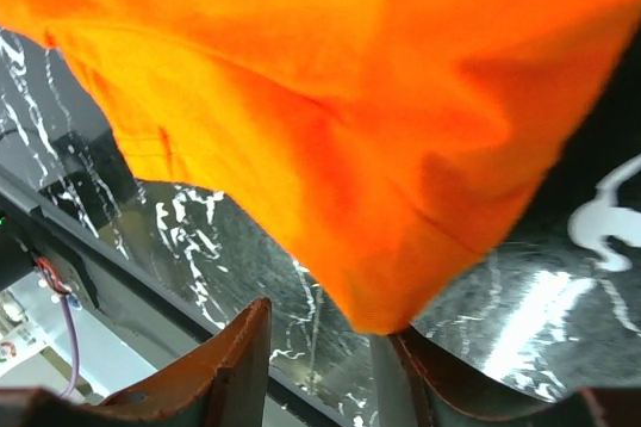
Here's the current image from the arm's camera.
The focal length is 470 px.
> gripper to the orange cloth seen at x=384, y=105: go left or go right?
right
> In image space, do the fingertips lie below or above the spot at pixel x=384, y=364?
above
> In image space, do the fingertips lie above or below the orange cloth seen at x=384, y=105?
below
